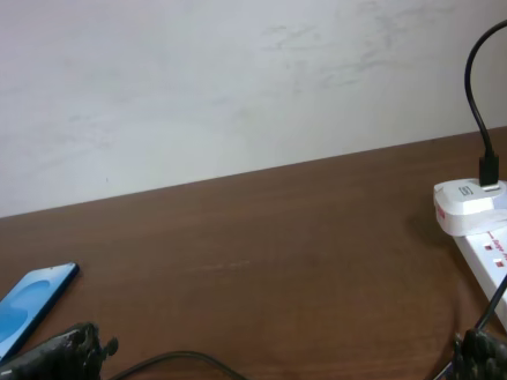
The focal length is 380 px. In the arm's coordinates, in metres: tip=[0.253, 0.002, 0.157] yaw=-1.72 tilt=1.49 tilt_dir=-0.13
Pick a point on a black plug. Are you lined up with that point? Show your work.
Black plug: pixel (489, 183)
Going straight down, the gripper lands: below the image
Offset right in the image ≈ 0.167 m
Offset up in the image ≈ 0.244 m
Image right, in the arm's axes = (cos(yaw), sin(yaw)) = (cos(-1.72), sin(-1.72)) = (-0.149, -0.989)
Image up, in the arm's axes = (-sin(yaw), cos(yaw)) = (0.989, -0.149)
Move = offset right × image right + offset up × image up = 0.167 × (-0.149, -0.989) + 0.244 × (0.989, -0.149) = (0.216, -0.202) m
New position = tip + move = (0.253, 0.002) + (0.216, -0.202) = (0.469, -0.200) m
Length of the move = √(0.216² + (-0.202)²) = 0.296 m
Lined up (within 0.02 m)? 0.296 ≥ 0.02, so no
